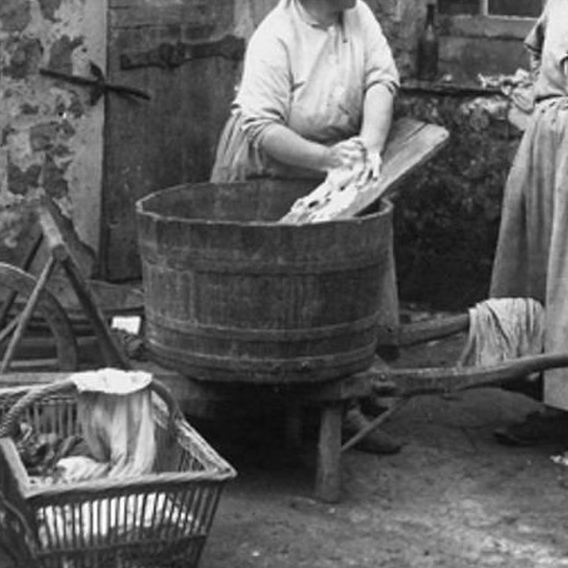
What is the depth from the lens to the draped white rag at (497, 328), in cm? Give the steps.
Edges: (467, 333), (544, 333)
True span across the line of sight ≈ 29.9 cm
Span in the image = 544 − 467 = 77 px
Focal length ≈ 1740 px
Depth = focal length × true span ÷ span in the image = 1740 × 29.9 ÷ 77 = 675.7 cm
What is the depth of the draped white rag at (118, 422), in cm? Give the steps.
Edges: (113, 368), (113, 477)
True span across the line of sight ≈ 34.5 cm
Span in the image = 477 − 368 = 109 px
Depth = focal length × true span ÷ span in the image = 1740 × 34.5 ÷ 109 = 550.7 cm
